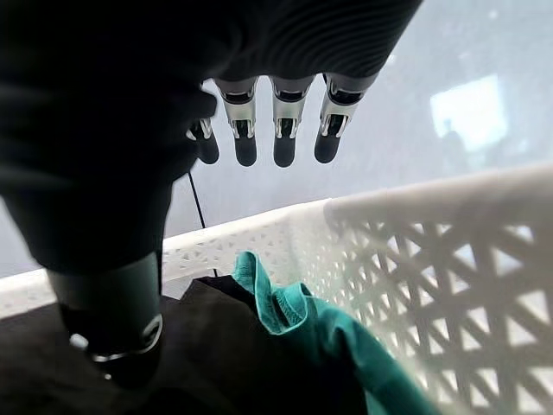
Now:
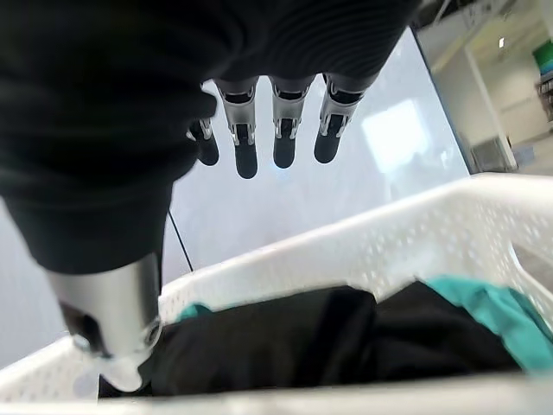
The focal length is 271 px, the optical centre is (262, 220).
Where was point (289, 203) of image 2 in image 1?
[359, 161]
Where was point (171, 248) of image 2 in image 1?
[184, 201]
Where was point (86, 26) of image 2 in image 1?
on the gripper
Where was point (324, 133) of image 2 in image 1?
on the gripper
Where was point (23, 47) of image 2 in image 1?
on the gripper
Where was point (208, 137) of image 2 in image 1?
on the gripper
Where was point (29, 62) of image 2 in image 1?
on the gripper
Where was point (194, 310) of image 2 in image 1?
hidden
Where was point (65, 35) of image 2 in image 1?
on the gripper
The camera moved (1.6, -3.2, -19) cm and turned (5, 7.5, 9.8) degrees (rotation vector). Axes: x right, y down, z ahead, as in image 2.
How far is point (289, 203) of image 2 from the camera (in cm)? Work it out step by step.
Same point in image 1: (359, 161)
Lens distortion: small
Corrected for the turn = (359, 161) rotated by (-5, -7.5, -9.8) degrees = (311, 175)
Disparity in y = 175 - 203 = -28 px
Pixels from centre = 175 - 220 = -45 px
Depth = (focal length * move down - pixels from centre * move ahead) / disparity = (271 * (-3.2) - (-45) * (-19)) / (-28) = (-867.2 - 855) / (-28) = -1722.2 / (-28) = 61.5 cm
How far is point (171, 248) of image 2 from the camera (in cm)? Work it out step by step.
Same point in image 1: (184, 201)
Lens distortion: small
Corrected for the turn = (184, 201) rotated by (-5, -7.5, -9.8) degrees = (144, 242)
Disparity in x = 144 - 171 = -27 px
Pixels from centre = 144 - 262 = -118 px
Depth = (focal length * move right - pixels from centre * move ahead) / disparity = (271 * 1.6 - (-118) * (-19)) / (-27) = (433.6 - 2242) / (-27) = -1808.4 / (-27) = 67.0 cm
